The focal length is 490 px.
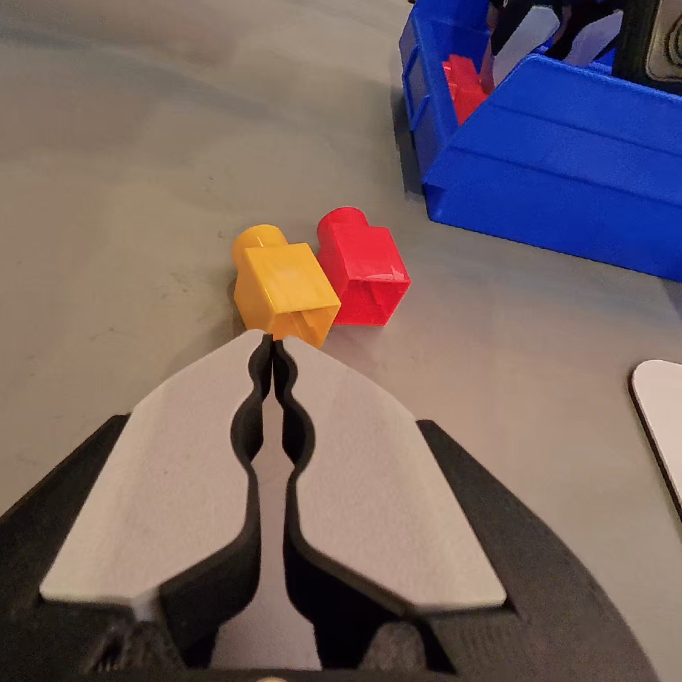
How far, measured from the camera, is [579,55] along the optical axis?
36.8cm

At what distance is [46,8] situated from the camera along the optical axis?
345mm

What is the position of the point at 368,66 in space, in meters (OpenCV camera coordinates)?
(0.017, -0.237, 0.450)

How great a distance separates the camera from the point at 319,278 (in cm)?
21.2

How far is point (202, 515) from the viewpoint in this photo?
72 mm

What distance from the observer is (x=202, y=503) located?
0.074 m

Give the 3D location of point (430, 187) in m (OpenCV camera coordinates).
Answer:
(0.052, -0.095, 0.329)

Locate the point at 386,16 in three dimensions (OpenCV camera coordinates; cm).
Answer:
(3.9, -33.5, 54.4)

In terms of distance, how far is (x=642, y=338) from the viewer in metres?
0.316

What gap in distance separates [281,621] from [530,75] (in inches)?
10.03

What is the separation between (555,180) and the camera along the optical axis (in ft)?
0.984

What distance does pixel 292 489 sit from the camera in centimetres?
7.9

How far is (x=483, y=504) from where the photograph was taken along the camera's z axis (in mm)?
81
